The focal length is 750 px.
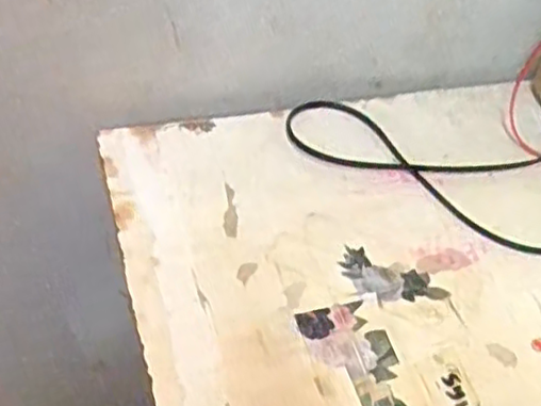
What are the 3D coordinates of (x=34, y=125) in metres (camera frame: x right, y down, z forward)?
(-0.156, -0.050, 0.508)

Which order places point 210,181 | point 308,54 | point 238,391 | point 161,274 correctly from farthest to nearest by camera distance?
point 308,54 → point 210,181 → point 161,274 → point 238,391

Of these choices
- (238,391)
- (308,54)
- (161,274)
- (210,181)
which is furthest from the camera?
(308,54)

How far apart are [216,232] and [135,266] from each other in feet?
0.174

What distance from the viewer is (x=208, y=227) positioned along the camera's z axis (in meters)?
0.441

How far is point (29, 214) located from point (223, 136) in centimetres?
16.9

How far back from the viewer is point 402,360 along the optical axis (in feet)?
1.262

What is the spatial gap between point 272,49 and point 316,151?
0.265ft

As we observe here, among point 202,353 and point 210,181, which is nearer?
point 202,353

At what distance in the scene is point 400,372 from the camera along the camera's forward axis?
0.380 m

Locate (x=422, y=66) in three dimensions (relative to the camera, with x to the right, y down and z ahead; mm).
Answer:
(105, -92, 536)

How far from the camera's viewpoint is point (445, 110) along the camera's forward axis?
528 mm

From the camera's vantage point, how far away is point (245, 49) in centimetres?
50.9

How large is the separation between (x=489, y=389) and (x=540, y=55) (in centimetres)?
24.3

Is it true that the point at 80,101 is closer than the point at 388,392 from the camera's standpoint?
No

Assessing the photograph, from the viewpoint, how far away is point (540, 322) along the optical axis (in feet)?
1.344

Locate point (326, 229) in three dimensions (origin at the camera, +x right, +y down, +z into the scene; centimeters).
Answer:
(3.3, 1.7, 44.7)

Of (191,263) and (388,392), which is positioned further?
(191,263)

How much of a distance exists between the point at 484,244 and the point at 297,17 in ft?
0.618

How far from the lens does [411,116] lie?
1.717 ft

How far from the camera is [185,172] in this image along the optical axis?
0.467 metres

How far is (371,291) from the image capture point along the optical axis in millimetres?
415

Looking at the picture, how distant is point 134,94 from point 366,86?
0.160m
